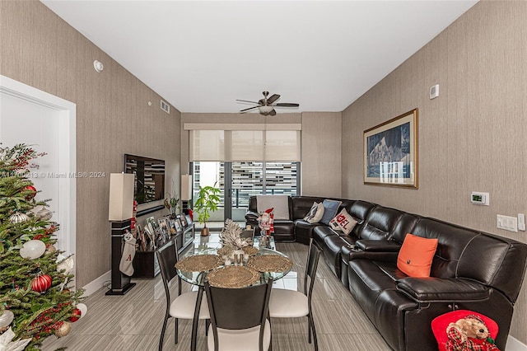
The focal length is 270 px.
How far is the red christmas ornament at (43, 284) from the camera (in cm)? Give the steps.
Edges: (31, 283), (52, 283)
True size ~ 12.3 cm
Size in the image = 52 - 31 = 21 px
Distance = focal length * true size / size in the image = 270 * 12.3 / 21 = 158.1 cm
